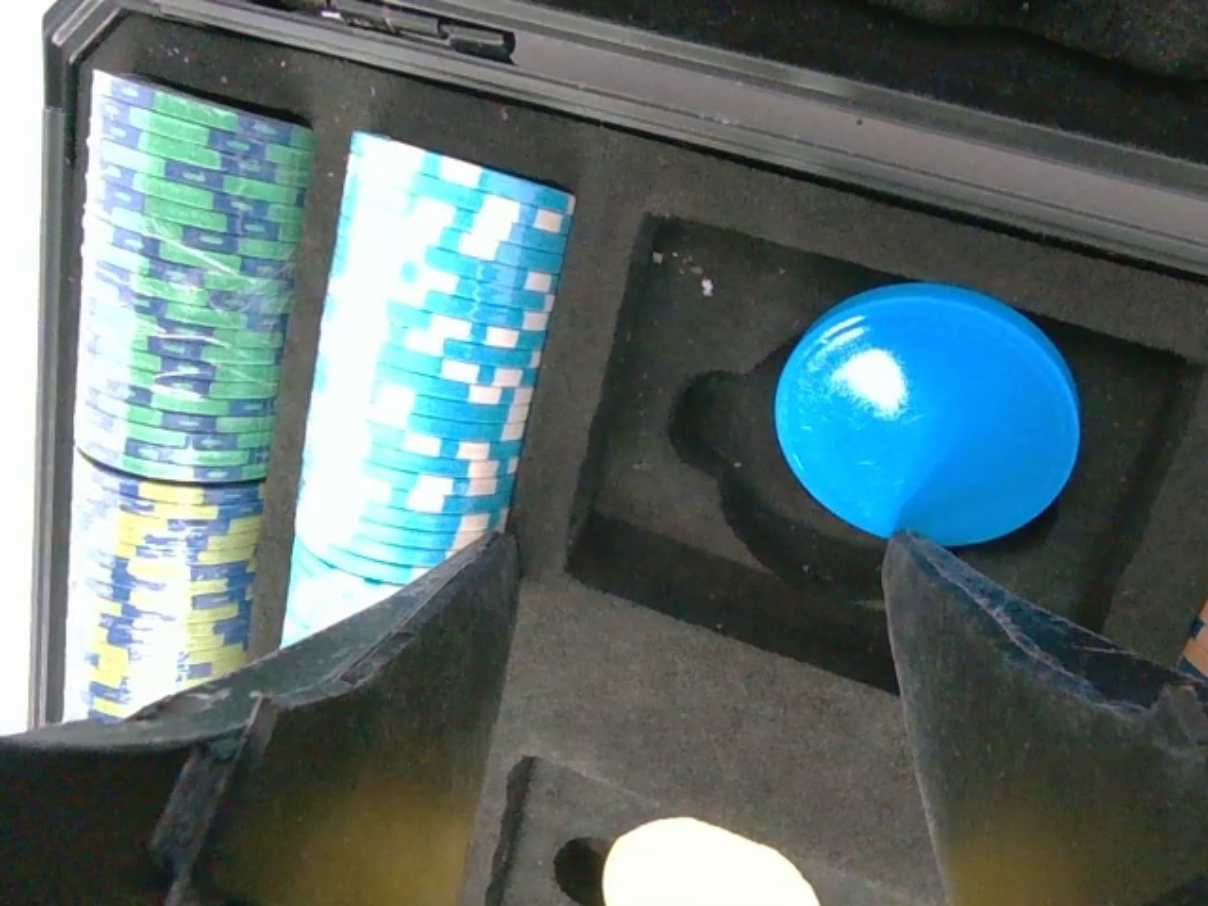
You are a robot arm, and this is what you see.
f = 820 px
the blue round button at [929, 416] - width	5 cm
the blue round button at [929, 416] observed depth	13 cm
